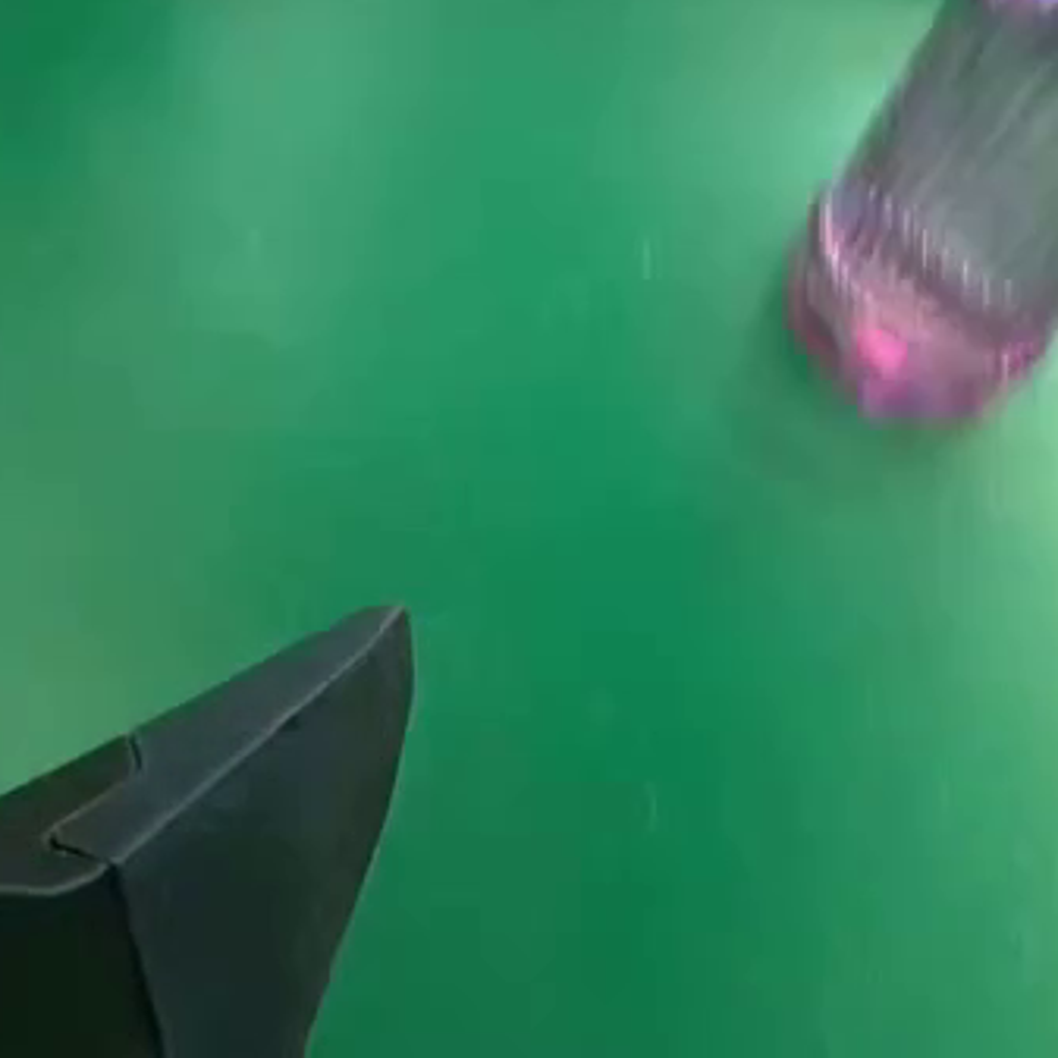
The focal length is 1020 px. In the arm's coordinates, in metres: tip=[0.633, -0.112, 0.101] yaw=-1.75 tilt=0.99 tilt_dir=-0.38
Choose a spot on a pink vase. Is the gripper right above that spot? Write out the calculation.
Pink vase: at (1028, 183)
Going straight down, the gripper lands at: (590, 866)
Error right in the picture ≈ 0.063 m
Error up in the picture ≈ 0.112 m
Picture right, in the arm's axes = (cos(yaw), sin(yaw)) = (cos(-1.75), sin(-1.75)) = (-0.178, -0.984)
Picture up, in the arm's axes = (-sin(yaw), cos(yaw)) = (0.984, -0.178)
Move = error right × picture right + error up × picture up = 0.063 × (-0.178, -0.984) + 0.112 × (0.984, -0.178) = (0.099, -0.082) m
New position = tip + move = (0.633, -0.112) + (0.099, -0.082) = (0.732, -0.194) m
Distance to move = √(0.099² + (-0.082)²) = 0.129 m
Lined up (within 0.02 m)? 0.129 ≥ 0.02, so no
